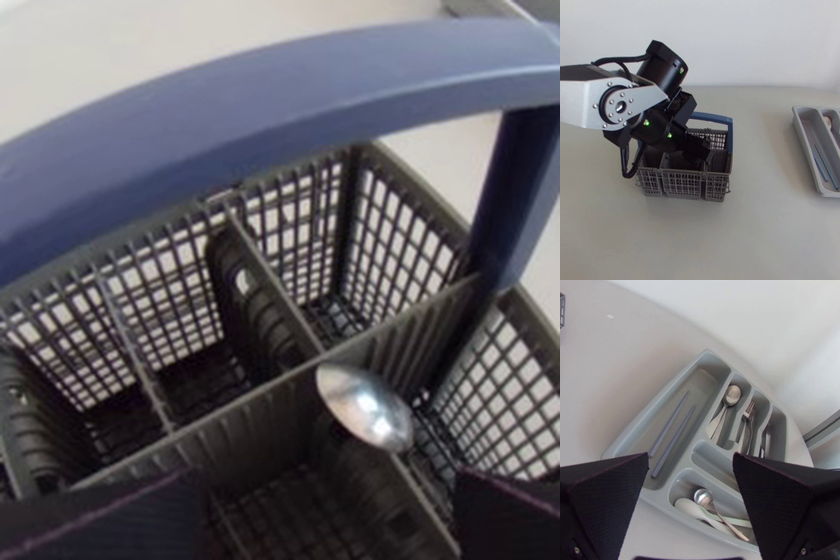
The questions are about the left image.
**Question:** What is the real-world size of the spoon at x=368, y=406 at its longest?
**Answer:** about 1.4 inches

